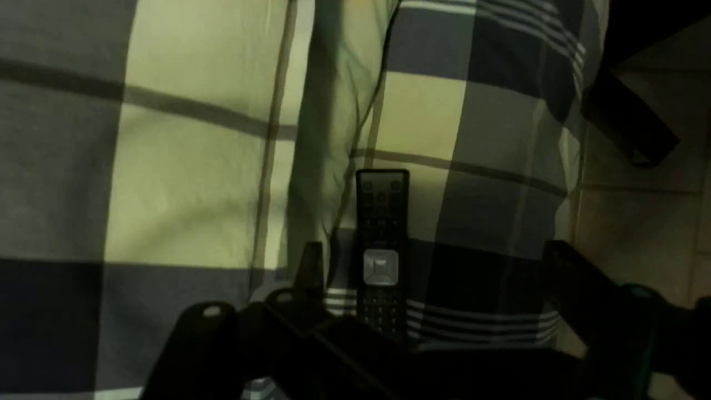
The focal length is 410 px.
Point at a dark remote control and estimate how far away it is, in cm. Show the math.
Location: (381, 184)
Edge pixels: (356, 255), (405, 256)
Apparent span = √((405 − 356)² + (256 − 255)²) = 49 px
True span ≈ 4.6 cm
Depth = focal length × true span ÷ apparent span = 410 × 4.6 ÷ 49 = 38.5 cm
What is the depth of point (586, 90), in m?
0.539
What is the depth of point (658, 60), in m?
0.973
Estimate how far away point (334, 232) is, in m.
0.395
